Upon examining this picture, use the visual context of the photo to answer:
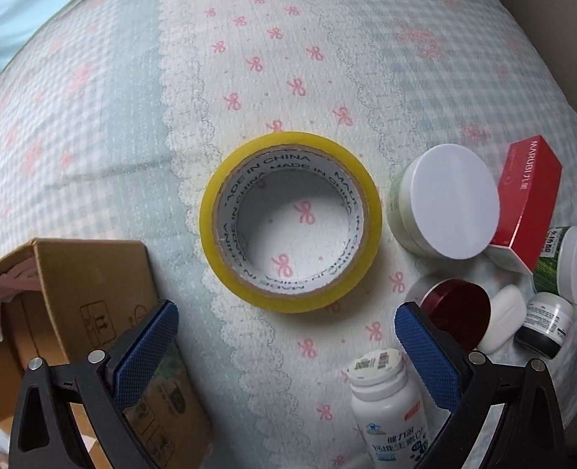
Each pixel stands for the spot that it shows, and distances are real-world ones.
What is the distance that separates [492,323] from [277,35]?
0.920ft

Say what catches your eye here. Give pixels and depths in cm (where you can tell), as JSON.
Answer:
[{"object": "red box", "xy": [526, 208]}, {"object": "red-lidded jar", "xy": [456, 314], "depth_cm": 12.1}, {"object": "white pill bottle", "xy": [388, 407], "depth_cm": 11.5}, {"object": "open cardboard box", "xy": [58, 308]}, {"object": "yellow tape roll", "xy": [290, 224], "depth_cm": 16.0}, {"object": "white-lidded jar", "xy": [445, 208], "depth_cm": 12.1}]

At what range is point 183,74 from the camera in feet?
0.543

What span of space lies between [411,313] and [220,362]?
0.420ft

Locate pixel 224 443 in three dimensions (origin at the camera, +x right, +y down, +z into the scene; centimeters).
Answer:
(-5.3, 17.3, 15.6)

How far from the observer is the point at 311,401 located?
6.04 inches

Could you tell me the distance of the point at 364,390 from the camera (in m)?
0.126

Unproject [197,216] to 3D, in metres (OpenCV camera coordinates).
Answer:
(-0.059, -0.012, 0.161)

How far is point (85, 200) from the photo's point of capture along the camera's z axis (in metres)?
0.164

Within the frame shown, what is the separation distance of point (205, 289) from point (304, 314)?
0.066 meters

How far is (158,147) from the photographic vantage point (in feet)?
0.536

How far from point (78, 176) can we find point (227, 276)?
0.567 feet

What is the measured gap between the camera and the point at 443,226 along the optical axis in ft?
0.396

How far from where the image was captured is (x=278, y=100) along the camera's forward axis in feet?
0.535

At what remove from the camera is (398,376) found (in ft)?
0.414

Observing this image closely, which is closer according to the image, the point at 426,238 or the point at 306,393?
the point at 426,238

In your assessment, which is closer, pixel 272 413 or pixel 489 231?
pixel 489 231
